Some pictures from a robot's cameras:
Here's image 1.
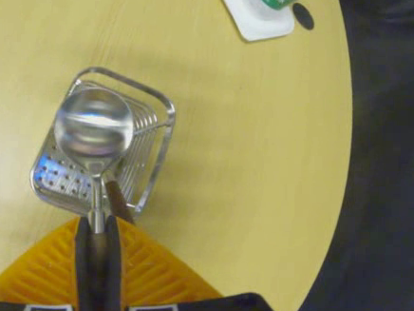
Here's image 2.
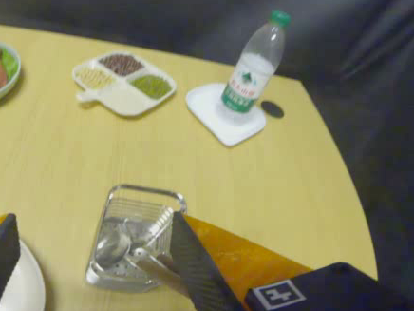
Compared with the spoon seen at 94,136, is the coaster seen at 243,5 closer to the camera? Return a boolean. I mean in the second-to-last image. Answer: false
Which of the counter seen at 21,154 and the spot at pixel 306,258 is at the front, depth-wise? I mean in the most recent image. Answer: the counter seen at 21,154
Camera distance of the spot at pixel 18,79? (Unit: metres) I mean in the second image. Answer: 0.431 m
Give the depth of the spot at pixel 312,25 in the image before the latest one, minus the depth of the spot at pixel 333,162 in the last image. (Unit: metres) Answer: -0.096 m
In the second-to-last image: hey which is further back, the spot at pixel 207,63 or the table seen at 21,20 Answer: the spot at pixel 207,63
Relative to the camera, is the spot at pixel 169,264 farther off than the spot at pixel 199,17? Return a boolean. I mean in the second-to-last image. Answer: false
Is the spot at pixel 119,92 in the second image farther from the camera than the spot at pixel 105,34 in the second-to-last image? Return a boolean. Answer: true
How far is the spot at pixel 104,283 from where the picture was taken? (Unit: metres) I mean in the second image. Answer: 0.264 m
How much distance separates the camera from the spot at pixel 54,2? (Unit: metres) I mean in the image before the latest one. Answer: 0.258 m
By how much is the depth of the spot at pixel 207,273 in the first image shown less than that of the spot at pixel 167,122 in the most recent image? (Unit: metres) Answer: 0.134 m
